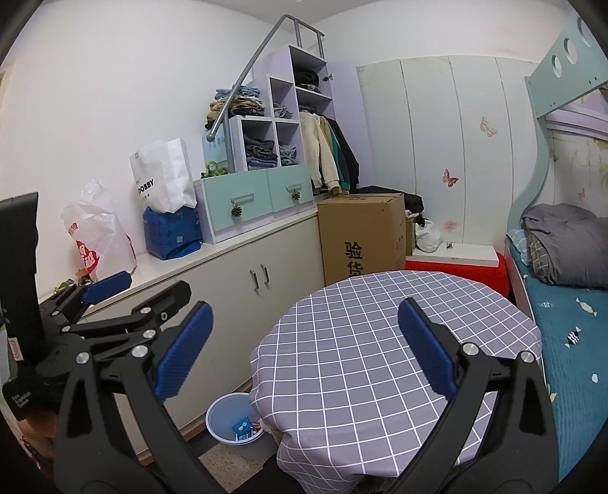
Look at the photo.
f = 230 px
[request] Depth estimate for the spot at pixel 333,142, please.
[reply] About 148.8 cm.
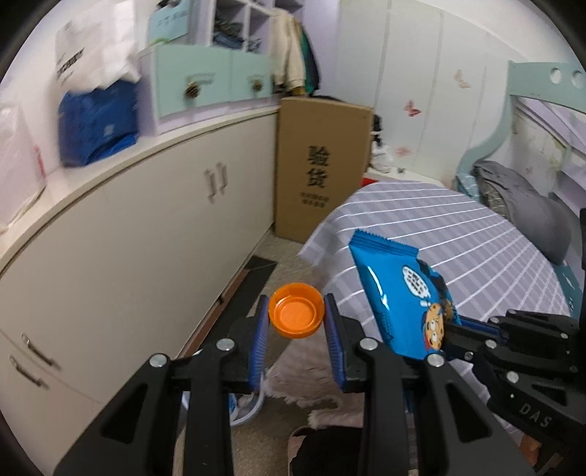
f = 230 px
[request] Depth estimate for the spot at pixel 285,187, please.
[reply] About 119.4 cm.
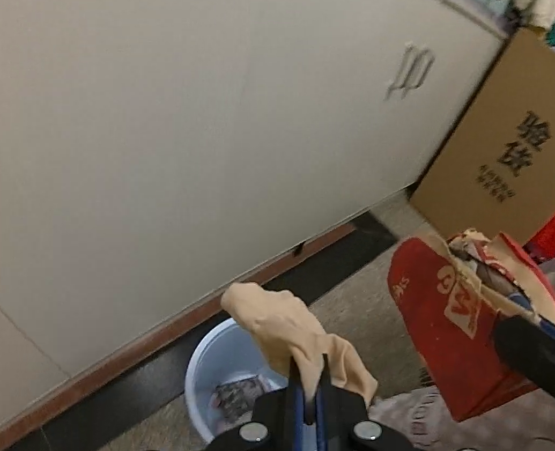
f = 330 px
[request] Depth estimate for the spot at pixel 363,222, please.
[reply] About 110.1 cm.
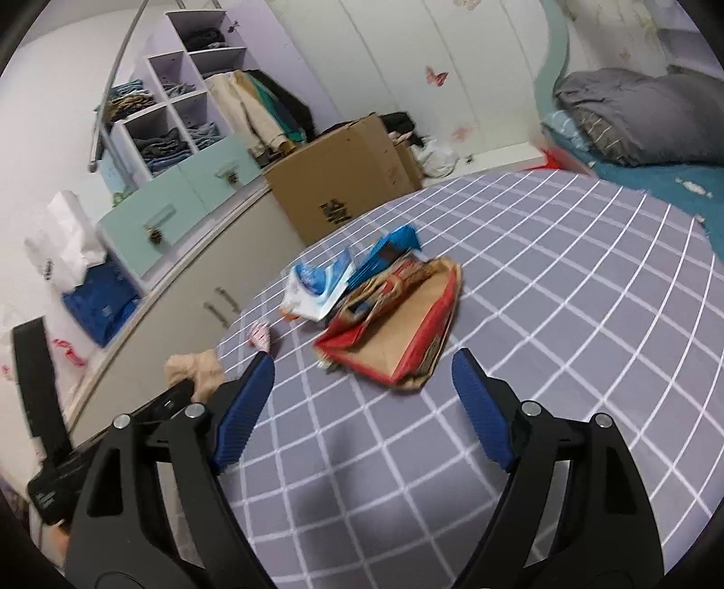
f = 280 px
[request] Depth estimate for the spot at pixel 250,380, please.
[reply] About 8.9 cm.
